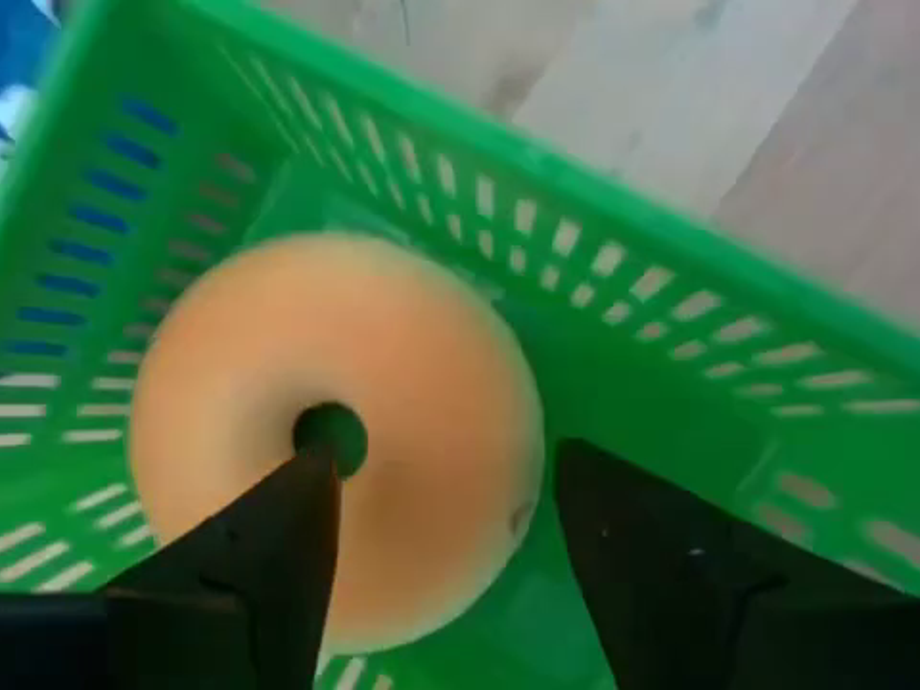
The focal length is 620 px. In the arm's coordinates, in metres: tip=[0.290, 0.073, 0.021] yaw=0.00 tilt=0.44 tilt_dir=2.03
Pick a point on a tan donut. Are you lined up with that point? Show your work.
Tan donut: at (384, 347)
Spot straight below the gripper: (445, 460)
Offset right in the picture ≈ -0.009 m
Offset up in the picture ≈ 0.020 m
Picture right, in the arm's axes = (cos(yaw), sin(yaw)) = (cos(0.00), sin(0.00)) = (1.000, 0.000)
Picture up, in the arm's axes = (-sin(yaw), cos(yaw)) = (0.000, 1.000)
Move = offset right · picture right + offset up · picture up = -0.009 · (1.000, 0.000) + 0.020 · (0.000, 1.000) = (-0.009, 0.020) m
Goal = tip + move = (0.290, 0.073) + (-0.009, 0.020) = (0.281, 0.093) m
Length of the move = √((-0.009)² + 0.020²) = 0.022 m
Lined up (within 0.02 m)? 0.022 ≥ 0.02, so no
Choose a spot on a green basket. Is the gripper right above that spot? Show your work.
Green basket: at (690, 326)
Spot straight below the gripper: (445, 460)
Offset right in the picture ≈ 0.041 m
Offset up in the picture ≈ 0.023 m
Picture right, in the arm's axes = (cos(yaw), sin(yaw)) = (cos(0.00), sin(0.00)) = (1.000, 0.000)
Picture up, in the arm's axes = (-sin(yaw), cos(yaw)) = (0.000, 1.000)
Move = offset right · picture right + offset up · picture up = 0.041 · (1.000, 0.000) + 0.023 · (0.000, 1.000) = (0.041, 0.023) m
Goal = tip + move = (0.290, 0.073) + (0.041, 0.023) = (0.331, 0.096) m
Length of the move = √(0.041² + 0.023²) = 0.047 m
Lined up (within 0.02 m)? 0.047 ≥ 0.02, so no
